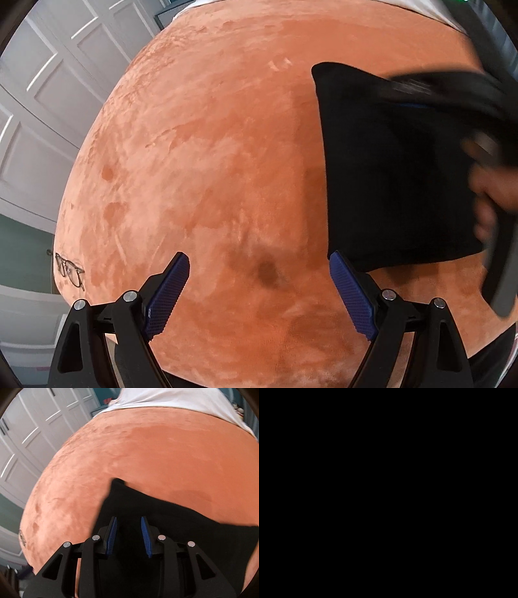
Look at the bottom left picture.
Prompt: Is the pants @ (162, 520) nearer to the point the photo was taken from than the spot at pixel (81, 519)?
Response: Yes.

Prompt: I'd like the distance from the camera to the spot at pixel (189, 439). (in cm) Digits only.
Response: 24.9

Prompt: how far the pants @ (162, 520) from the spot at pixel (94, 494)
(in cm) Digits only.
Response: 16.8

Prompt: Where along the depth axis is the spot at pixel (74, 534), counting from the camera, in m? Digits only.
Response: 0.196

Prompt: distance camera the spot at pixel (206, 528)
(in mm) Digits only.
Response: 124

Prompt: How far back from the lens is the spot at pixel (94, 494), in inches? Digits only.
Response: 9.3

